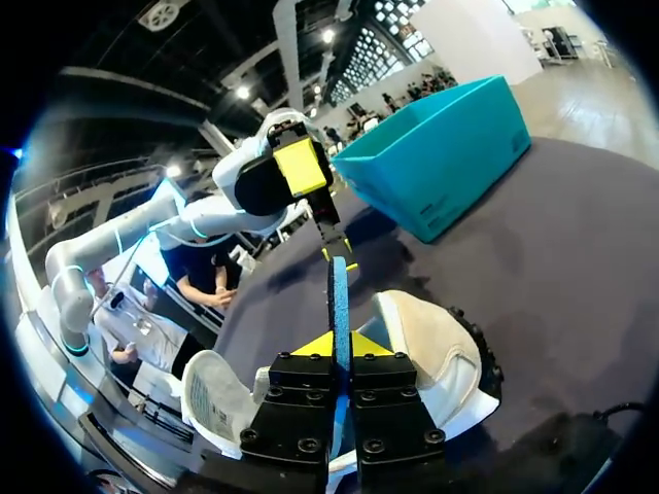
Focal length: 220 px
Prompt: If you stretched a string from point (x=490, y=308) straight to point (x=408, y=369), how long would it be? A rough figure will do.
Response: 14 cm or so.

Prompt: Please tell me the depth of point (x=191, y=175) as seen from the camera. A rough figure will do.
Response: Close to 547 cm.

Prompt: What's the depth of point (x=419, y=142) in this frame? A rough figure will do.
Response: That's 22 cm.

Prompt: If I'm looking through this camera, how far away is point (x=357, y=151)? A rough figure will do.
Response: About 54 cm.

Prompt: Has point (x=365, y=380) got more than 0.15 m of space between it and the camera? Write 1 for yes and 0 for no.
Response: 0

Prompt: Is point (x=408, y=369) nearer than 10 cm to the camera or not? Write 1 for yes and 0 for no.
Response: 1

